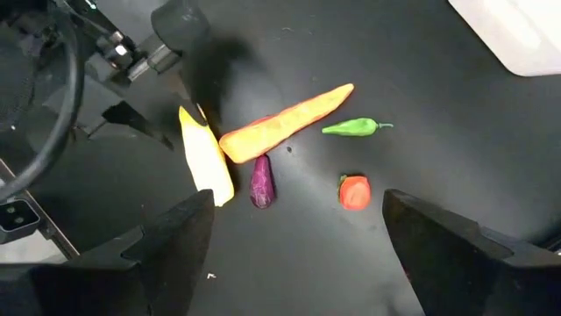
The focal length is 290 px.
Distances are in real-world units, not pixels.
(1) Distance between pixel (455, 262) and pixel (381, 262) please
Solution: around 0.256 metres
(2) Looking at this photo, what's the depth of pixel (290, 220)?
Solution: around 0.322 metres
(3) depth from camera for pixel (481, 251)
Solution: around 0.063 metres
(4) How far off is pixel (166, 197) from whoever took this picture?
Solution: around 0.356 metres
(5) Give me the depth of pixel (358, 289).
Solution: around 0.311 metres
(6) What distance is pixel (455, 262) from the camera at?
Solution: around 0.071 metres
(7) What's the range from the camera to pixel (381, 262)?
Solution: around 0.303 metres
